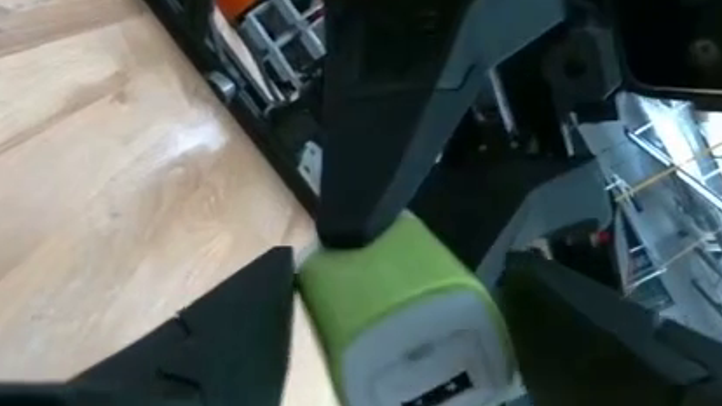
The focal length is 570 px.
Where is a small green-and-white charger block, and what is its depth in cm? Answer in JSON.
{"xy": [401, 309], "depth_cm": 8.7}
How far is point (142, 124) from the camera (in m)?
0.479
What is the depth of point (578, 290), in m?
0.083
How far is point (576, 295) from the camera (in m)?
0.081
